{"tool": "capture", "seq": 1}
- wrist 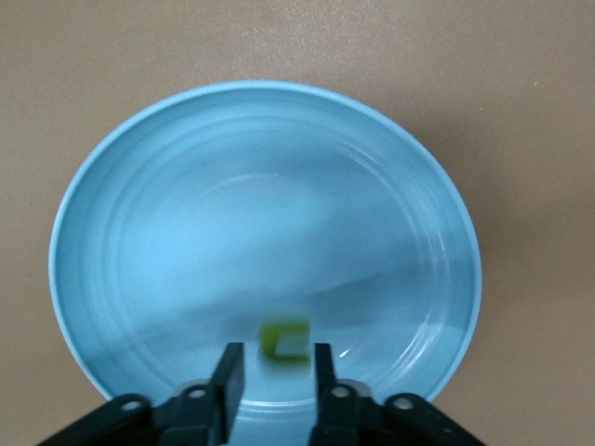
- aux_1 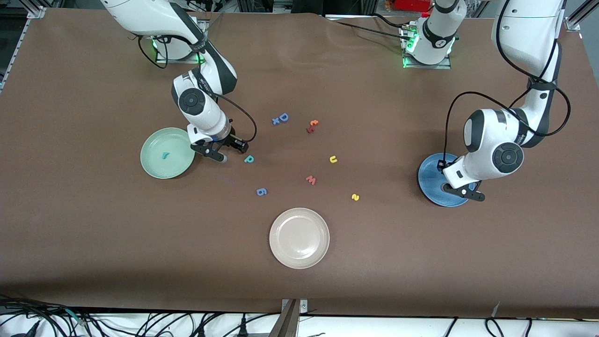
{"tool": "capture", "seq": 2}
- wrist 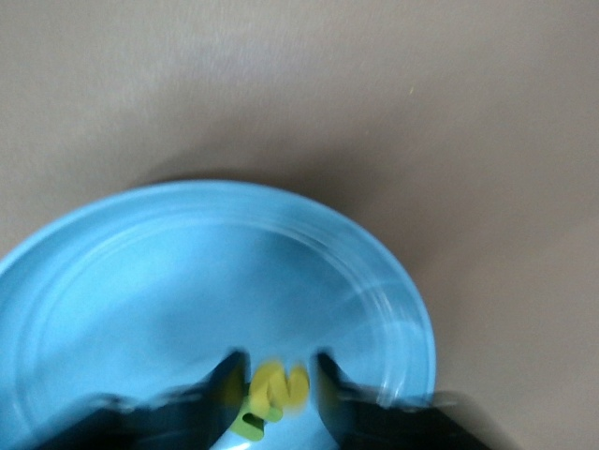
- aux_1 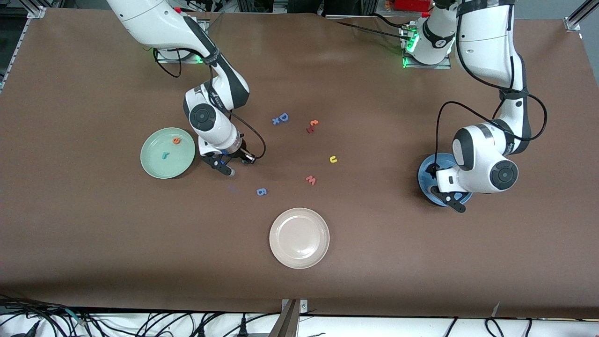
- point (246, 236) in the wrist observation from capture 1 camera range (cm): 17.5
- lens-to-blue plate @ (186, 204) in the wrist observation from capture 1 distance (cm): 17.0
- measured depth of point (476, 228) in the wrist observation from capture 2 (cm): 17.7
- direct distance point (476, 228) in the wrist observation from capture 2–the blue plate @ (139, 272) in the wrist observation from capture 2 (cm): 15.6
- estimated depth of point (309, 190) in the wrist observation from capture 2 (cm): 15.8
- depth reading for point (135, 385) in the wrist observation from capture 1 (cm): 18.9
